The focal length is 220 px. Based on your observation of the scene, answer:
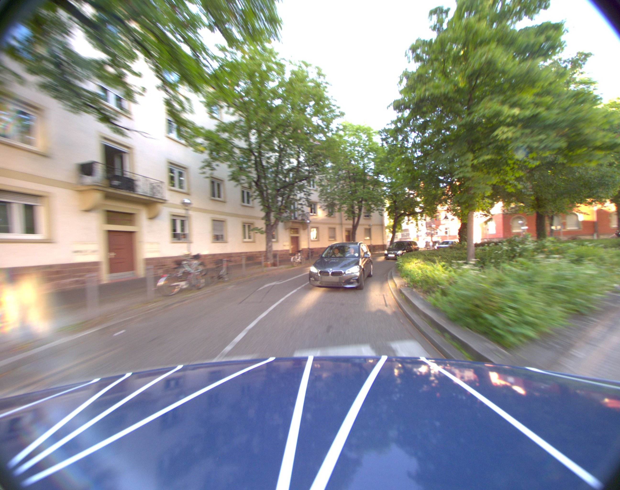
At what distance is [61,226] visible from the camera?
26.3 feet

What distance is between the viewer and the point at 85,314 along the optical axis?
5.56 metres

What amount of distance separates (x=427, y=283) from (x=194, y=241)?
13378mm

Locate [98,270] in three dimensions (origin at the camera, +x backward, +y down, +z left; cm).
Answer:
(-908, 95, 885)

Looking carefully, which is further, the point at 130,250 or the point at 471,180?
the point at 130,250

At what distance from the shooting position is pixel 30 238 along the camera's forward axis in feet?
24.2

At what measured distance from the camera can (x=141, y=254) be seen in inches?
428

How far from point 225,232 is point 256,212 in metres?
3.86

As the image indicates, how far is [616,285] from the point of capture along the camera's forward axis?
17.1 feet

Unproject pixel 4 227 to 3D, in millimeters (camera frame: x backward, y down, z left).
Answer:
(-7082, -658, 9992)

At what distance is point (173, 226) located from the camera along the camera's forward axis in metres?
12.9

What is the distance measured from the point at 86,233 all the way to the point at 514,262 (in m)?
16.1

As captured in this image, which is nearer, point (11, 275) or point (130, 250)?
point (11, 275)

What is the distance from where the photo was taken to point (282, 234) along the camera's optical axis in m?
21.9

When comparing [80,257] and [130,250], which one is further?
[130,250]

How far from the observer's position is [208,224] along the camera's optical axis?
48.9ft

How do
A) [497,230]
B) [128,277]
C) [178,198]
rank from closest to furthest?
1. [128,277]
2. [178,198]
3. [497,230]

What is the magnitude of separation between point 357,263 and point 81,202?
35.7 feet

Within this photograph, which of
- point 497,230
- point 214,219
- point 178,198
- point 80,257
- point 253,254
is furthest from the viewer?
point 497,230

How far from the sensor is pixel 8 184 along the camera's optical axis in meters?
6.80

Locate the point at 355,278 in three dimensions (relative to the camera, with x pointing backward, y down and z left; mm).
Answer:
(-7014, 991, -1410)

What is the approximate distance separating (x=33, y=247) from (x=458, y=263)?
51.5 feet

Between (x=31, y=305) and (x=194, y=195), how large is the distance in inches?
354
